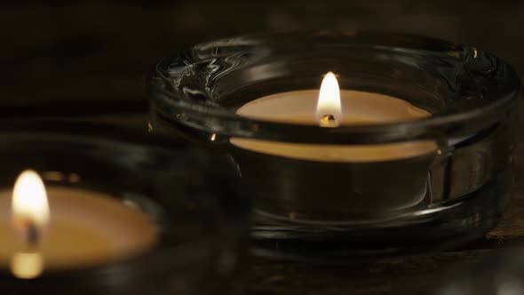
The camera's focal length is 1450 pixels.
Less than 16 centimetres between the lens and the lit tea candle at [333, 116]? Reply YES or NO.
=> NO.
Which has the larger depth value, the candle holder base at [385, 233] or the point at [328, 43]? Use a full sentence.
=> Of the candle holder base at [385, 233] and the point at [328, 43], the one farther from the camera is the point at [328, 43].
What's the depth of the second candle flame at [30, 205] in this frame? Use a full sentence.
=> The second candle flame at [30, 205] is at a depth of 23.9 centimetres.
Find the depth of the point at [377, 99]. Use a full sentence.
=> The z-distance from the camera to the point at [377, 99] is 28.9 centimetres.
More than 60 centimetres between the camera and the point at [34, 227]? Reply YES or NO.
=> NO.
